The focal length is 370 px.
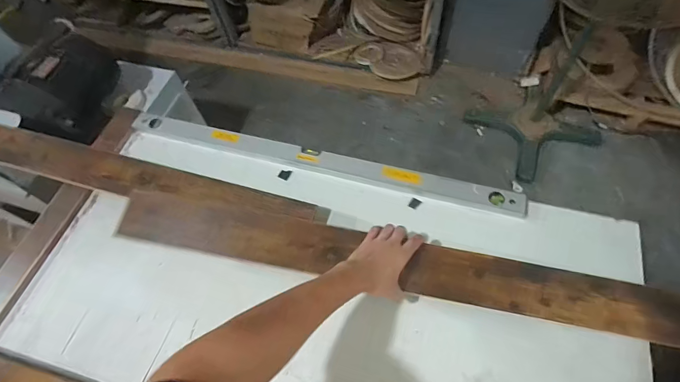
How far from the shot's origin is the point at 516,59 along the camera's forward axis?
6.188 ft

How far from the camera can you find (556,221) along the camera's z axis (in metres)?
0.764

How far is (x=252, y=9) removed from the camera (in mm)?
2074

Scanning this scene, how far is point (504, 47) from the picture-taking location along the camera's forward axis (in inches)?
74.15

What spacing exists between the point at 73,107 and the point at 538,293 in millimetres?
1439

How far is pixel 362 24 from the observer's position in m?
2.106

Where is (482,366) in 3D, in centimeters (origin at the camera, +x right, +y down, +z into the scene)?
(25.6, 31.7, 65.9)

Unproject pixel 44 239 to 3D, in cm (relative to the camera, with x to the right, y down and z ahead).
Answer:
(-66.9, 10.9, 82.8)

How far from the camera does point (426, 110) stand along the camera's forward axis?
1.952 m

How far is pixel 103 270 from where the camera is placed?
0.799 meters

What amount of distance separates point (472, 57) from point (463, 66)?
2.32 inches

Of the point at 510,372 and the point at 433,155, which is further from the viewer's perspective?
the point at 433,155

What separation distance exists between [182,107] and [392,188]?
1.168m

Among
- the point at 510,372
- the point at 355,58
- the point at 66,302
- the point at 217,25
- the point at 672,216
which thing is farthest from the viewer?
the point at 217,25

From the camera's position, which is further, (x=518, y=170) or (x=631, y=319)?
(x=518, y=170)

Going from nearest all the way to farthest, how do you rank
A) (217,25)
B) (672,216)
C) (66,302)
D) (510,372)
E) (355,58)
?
(510,372)
(66,302)
(672,216)
(355,58)
(217,25)

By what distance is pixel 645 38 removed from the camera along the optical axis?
1627 mm

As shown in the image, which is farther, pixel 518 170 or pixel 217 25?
pixel 217 25

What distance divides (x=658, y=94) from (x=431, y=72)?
103.8 cm

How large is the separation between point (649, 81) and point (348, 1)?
1.560 m

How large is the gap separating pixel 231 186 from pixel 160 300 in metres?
0.273

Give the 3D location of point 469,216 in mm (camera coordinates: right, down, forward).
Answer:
(281, 56, 795)

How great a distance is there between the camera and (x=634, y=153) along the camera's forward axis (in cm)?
164.5
